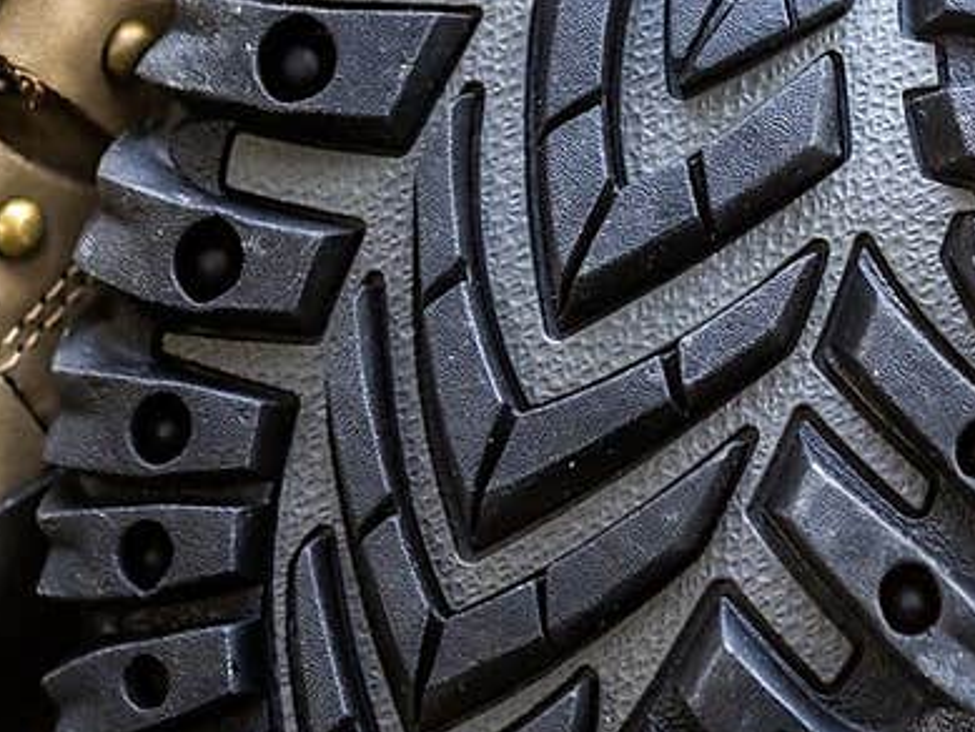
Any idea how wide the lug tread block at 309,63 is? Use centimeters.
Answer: 1.5
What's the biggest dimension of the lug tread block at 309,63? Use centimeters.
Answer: 3.5
